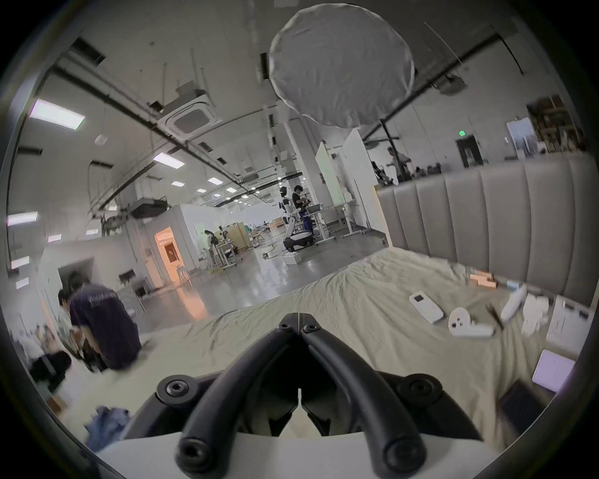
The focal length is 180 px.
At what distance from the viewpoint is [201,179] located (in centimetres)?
661.9

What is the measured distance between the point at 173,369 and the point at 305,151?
6.28 m

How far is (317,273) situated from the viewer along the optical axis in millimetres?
2415

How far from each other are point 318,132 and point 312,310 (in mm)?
6462

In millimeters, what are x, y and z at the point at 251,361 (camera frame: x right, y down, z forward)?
(-21, 52, 62)

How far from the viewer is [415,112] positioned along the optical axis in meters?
5.25

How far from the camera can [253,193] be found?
282.50 inches

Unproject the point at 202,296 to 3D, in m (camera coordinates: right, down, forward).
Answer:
(-1.949, 1.139, 3.102)

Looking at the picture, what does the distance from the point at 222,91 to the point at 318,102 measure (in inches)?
186.37

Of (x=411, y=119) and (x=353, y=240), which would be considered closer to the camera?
(x=353, y=240)

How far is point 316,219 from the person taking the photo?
4754 mm

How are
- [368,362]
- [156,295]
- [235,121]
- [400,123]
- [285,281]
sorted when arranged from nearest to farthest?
[368,362], [285,281], [156,295], [235,121], [400,123]

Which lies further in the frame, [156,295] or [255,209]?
[255,209]

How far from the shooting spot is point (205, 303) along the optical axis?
269.4cm

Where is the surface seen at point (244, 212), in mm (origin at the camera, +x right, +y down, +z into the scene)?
(-2391, -1157, 7330)

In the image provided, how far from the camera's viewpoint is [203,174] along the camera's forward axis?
255.79 inches

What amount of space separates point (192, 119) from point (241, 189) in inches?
201.29

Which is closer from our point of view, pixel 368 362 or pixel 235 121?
pixel 368 362

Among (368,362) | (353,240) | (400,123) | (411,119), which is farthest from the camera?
(400,123)

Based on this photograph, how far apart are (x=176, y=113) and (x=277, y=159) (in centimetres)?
541.0

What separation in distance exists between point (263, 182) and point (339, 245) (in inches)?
216.18

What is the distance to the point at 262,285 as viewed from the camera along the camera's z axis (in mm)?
2718

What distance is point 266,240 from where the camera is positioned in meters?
6.83
